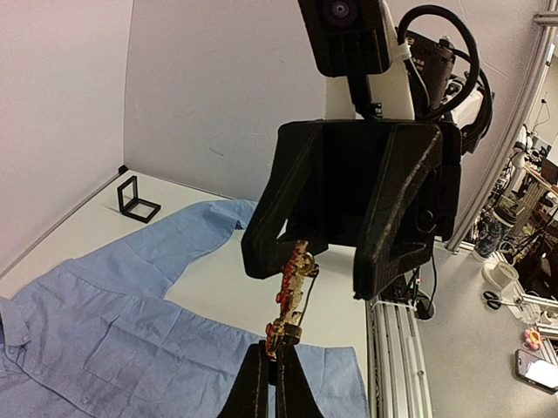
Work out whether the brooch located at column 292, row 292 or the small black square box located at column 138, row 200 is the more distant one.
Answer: the small black square box
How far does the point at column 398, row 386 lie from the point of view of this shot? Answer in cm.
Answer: 41.0 cm
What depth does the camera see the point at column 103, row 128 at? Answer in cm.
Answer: 69.9 cm
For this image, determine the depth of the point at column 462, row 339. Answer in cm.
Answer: 51.3 cm
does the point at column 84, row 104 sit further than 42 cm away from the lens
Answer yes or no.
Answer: yes
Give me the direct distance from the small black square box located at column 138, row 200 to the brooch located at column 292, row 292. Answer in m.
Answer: 0.703 m
